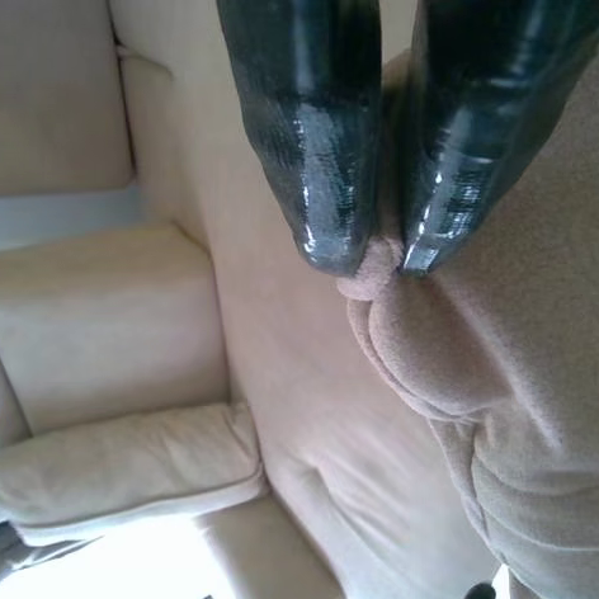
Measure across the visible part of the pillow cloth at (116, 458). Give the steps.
Real span ~ 20.9 cm
Endpoints: (109, 420), (130, 521)
Span in pixels = sqrt((130 - 109)**2 + (521 - 420)**2) = 103 px
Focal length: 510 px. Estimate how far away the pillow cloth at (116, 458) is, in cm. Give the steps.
Distance from the camera = focal length * real span / span in pixels = 510 * 20.9 / 103 = 103.5 cm
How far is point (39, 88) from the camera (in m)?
0.942
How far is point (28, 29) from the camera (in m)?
0.890
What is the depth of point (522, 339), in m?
0.108
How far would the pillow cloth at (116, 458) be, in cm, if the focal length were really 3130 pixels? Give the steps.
Distance from the camera = focal length * real span / span in pixels = 3130 * 20.9 / 103 = 635.1 cm
